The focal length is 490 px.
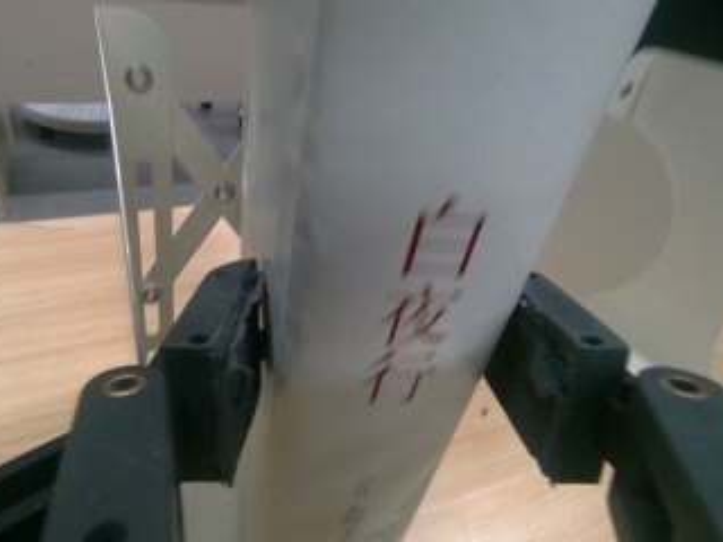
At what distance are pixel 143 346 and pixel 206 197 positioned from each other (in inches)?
3.34

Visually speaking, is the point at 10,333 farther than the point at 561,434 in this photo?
Yes

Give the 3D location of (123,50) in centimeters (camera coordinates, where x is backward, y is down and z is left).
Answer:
(-16.1, -7.6, 8.2)

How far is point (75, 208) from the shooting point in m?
1.393

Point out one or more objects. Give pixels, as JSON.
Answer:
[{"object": "book", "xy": [389, 351]}]

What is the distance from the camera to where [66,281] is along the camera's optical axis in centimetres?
29.0

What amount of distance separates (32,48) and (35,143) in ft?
2.154

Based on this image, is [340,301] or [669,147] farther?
[669,147]

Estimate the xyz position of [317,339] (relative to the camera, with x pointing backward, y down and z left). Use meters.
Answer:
(-0.076, 0.011, 0.007)

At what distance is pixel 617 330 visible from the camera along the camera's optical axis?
34.8 cm

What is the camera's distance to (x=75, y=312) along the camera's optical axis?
0.270m

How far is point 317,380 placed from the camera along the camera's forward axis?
8.0cm

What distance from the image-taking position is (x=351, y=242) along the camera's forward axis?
0.219 feet

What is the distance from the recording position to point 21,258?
29.7 cm

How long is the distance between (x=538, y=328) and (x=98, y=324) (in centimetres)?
25.8

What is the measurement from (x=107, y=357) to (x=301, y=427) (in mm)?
208

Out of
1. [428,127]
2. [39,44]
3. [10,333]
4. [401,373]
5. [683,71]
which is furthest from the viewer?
[39,44]

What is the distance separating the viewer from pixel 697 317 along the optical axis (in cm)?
30.5
